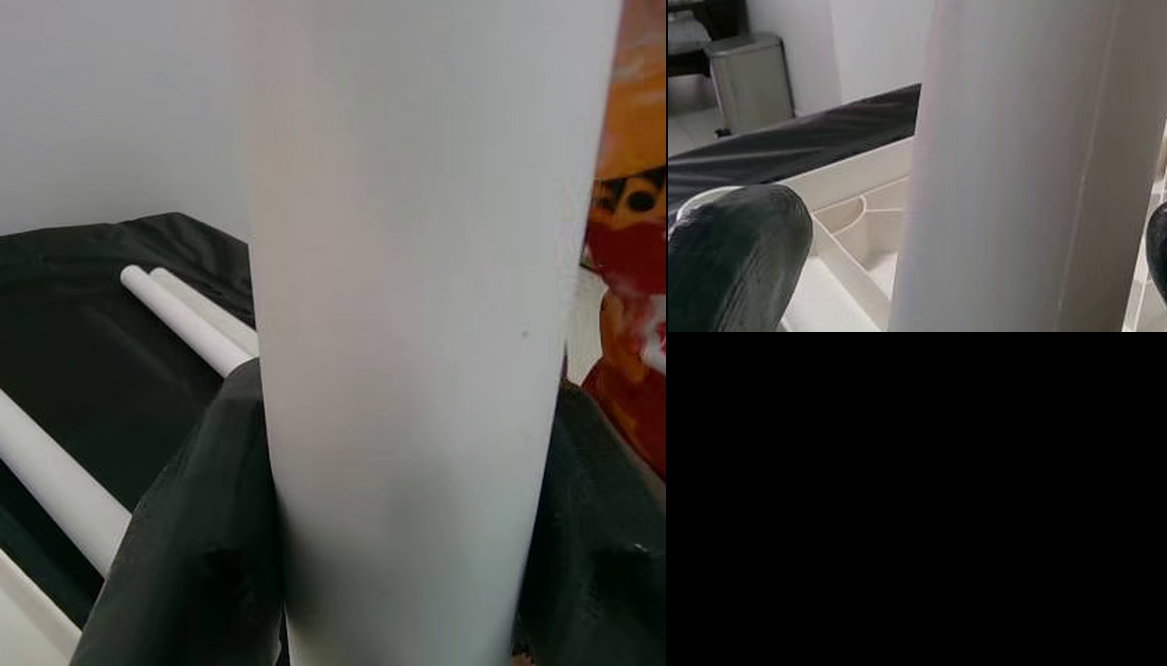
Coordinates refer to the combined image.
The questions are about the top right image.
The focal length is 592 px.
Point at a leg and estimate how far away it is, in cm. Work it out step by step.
Position in the image: (1037, 191)
Edges: (913, 156), (1152, 189)
Span in pixels = sqrt((1152 - 913)^2 + (189 - 156)^2) = 241 px
True span: about 3.6 cm
Depth = focal length * true span / span in pixels = 592 * 3.6 / 241 = 8.8 cm
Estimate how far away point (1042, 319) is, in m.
0.083
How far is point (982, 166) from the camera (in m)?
0.083
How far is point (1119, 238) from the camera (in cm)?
8.6
